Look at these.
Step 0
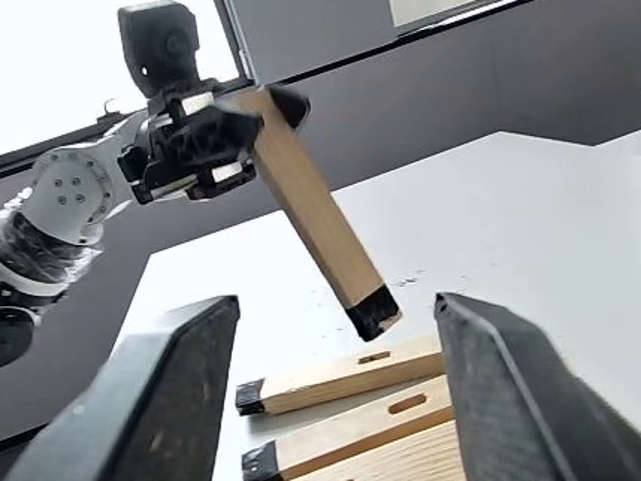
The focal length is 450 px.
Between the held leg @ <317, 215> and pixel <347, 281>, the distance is 1.4 inches.
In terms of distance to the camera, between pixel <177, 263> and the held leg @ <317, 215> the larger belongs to pixel <177, 263>.
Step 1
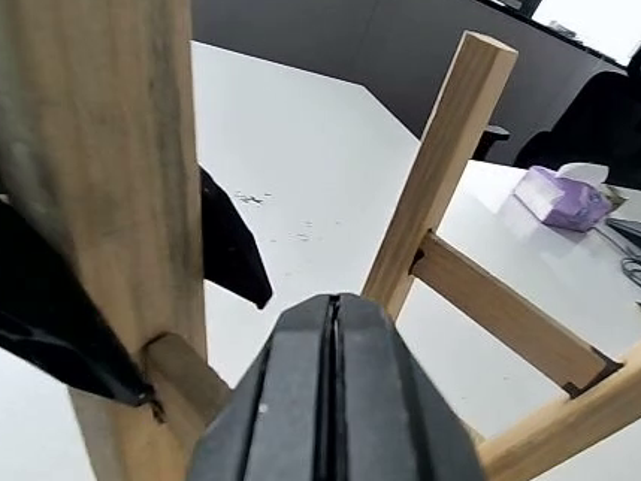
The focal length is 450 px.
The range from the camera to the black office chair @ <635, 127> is 62.7 inches.
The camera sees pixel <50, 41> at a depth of 3.3 inches.
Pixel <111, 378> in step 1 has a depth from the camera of 4.0 inches.
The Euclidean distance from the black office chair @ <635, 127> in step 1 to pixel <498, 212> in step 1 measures 50.2 inches.
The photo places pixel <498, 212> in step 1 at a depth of 27.6 inches.
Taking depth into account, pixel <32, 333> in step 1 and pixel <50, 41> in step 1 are 2.3 inches apart.
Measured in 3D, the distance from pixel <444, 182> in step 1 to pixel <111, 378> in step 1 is 6.3 inches.
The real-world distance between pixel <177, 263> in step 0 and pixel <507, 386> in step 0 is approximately 32.5 inches.
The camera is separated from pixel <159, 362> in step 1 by 4.9 inches.
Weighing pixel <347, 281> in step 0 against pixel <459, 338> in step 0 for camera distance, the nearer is pixel <459, 338> in step 0.
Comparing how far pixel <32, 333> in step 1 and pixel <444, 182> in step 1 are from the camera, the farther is pixel <444, 182> in step 1.
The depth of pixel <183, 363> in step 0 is 3.0 inches.
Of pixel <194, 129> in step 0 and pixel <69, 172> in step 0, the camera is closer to pixel <194, 129> in step 0.
